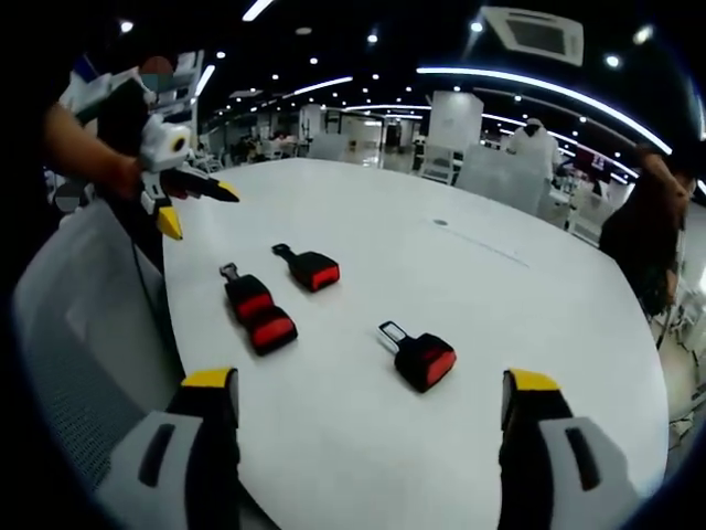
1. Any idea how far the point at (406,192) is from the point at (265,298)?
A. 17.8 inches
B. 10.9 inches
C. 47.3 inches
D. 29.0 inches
D.
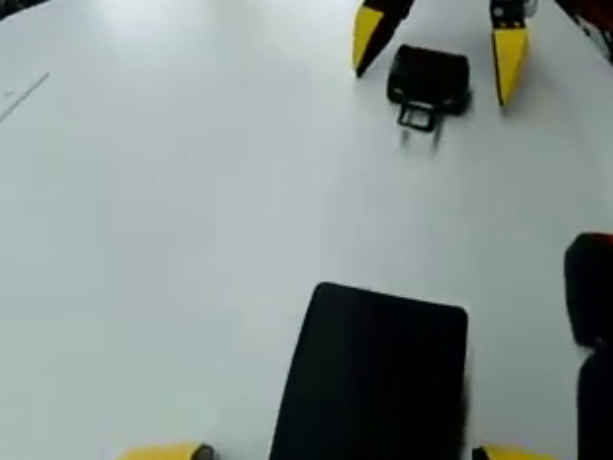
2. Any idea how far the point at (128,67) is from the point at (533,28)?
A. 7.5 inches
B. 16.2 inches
B.
